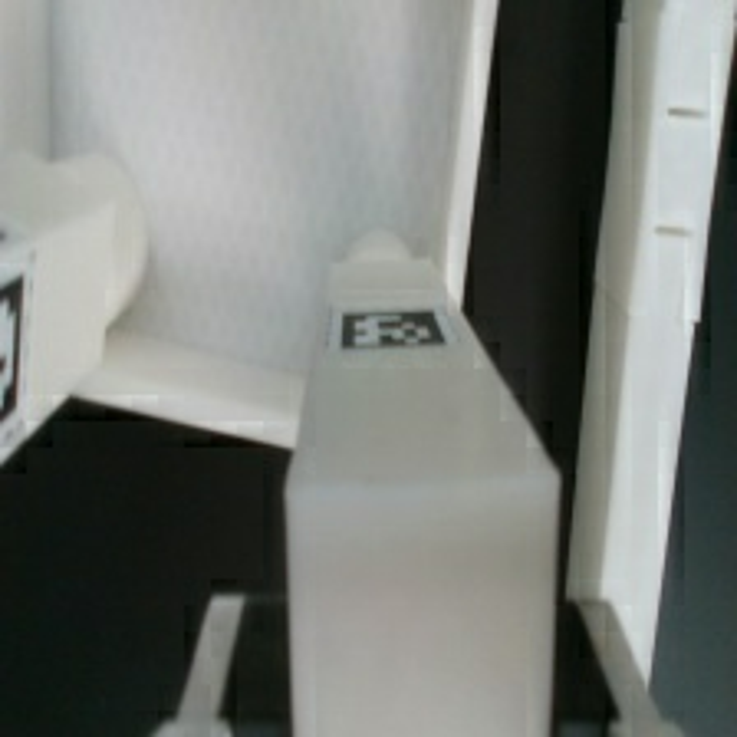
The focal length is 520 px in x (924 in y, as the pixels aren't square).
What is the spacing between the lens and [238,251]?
0.192m

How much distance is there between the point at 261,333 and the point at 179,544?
63 millimetres

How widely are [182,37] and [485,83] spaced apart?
0.104m

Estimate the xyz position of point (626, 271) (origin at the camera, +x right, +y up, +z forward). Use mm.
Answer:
(80, 16, 165)

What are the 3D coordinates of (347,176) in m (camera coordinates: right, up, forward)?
(-0.010, 0.038, 0.186)

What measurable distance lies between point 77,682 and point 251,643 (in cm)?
19.2

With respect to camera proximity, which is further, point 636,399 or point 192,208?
point 192,208

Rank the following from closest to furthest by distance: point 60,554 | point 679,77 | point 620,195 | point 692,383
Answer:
1. point 679,77
2. point 620,195
3. point 692,383
4. point 60,554

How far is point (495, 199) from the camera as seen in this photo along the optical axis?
18.8cm

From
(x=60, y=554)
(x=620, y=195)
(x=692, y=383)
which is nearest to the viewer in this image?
(x=620, y=195)

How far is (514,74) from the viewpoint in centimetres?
18.1

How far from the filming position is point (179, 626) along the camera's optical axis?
0.221m

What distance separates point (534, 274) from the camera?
7.55 inches

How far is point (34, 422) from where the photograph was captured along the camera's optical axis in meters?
0.142

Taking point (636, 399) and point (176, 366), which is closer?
point (636, 399)

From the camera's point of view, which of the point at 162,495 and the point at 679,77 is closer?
the point at 679,77

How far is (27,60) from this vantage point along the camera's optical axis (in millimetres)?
182

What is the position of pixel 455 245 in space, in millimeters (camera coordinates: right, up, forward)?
(25, 21, 161)

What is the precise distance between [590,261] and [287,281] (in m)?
0.111

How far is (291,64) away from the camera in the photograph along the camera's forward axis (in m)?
0.181

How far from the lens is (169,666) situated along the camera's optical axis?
22.4 centimetres

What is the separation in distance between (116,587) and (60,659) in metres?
0.034

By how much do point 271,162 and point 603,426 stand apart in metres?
0.127
